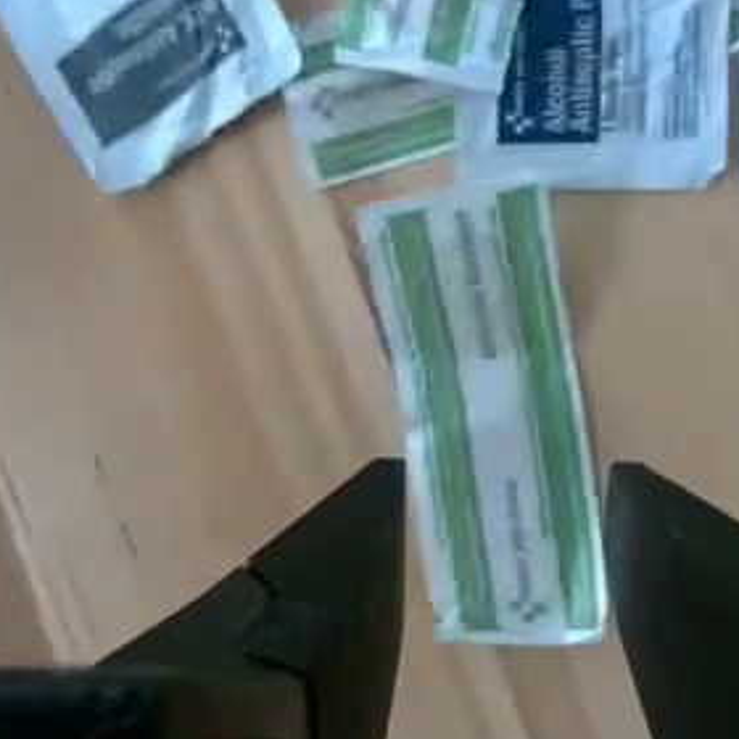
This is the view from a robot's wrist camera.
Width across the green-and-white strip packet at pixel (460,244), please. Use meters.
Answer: The estimated width of the green-and-white strip packet at pixel (460,244) is 0.033 m.
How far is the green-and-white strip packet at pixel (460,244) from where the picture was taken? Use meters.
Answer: The green-and-white strip packet at pixel (460,244) lies at roughly 0.165 m from the camera.
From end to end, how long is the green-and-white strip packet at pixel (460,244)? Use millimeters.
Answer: A ruler laid along the green-and-white strip packet at pixel (460,244) would read about 88 mm.
